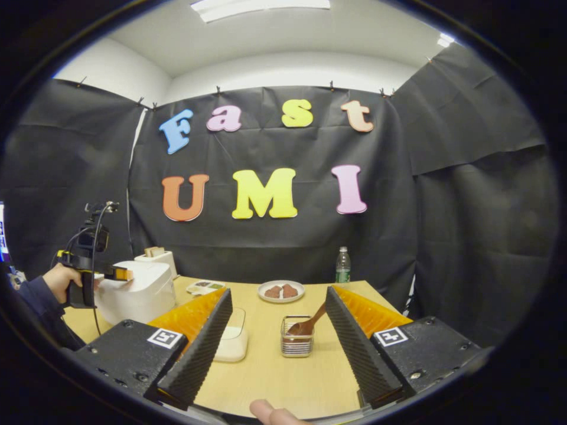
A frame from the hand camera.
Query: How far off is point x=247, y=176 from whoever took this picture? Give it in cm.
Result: 103.8 cm
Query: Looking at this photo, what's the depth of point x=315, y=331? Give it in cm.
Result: 44.5 cm
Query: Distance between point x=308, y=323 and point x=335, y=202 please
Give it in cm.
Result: 73.9 cm
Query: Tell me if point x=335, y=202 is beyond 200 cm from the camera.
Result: No
